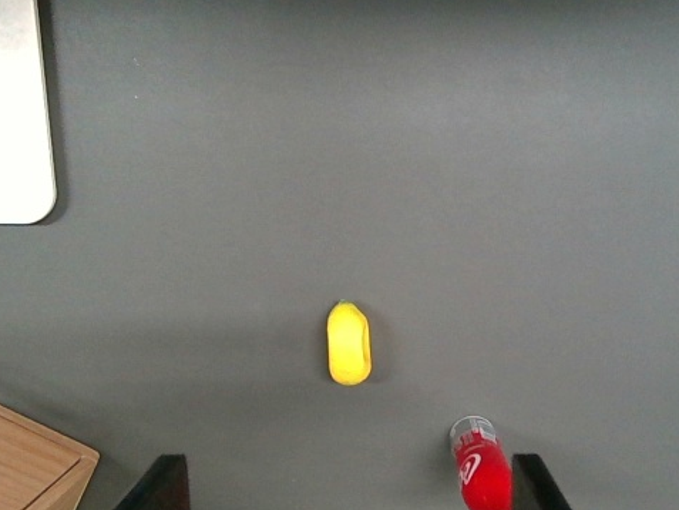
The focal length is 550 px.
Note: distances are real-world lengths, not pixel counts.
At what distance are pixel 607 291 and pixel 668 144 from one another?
0.539 ft

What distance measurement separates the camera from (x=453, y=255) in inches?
22.75

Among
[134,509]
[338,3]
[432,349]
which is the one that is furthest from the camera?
[432,349]

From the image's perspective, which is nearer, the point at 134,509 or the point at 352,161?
the point at 134,509

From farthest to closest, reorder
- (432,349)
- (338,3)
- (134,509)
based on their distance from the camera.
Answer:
1. (432,349)
2. (338,3)
3. (134,509)

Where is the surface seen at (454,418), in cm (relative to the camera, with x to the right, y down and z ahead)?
(13.0, 18.4, 60.4)

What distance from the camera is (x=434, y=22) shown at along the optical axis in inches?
21.50

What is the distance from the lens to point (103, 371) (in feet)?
2.04

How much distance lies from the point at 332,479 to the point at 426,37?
490 millimetres

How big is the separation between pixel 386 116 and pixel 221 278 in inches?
9.58

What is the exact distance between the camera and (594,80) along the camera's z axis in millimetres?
544

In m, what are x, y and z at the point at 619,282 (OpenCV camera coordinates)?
(0.303, 0.030, 0.570)

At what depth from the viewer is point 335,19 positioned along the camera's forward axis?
0.55 m

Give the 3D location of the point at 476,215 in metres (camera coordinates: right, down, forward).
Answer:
(0.144, -0.041, 0.570)

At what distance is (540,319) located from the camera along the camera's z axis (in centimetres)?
58.2

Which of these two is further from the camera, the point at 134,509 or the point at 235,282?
the point at 235,282

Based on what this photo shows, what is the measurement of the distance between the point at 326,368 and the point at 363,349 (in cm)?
7.1

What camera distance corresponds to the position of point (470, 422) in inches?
23.37

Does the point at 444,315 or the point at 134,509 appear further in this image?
the point at 444,315

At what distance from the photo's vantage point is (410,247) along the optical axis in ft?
1.90

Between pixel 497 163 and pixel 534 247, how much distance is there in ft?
0.32

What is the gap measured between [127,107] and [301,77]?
18.0 centimetres

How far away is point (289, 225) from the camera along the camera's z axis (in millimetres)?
584
